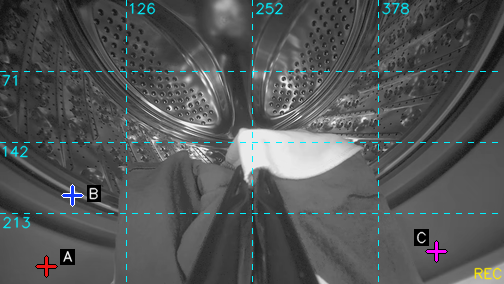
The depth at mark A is 5 inches.
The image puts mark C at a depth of 5 inches.
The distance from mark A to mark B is 2 inches.
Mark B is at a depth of 6 inches.
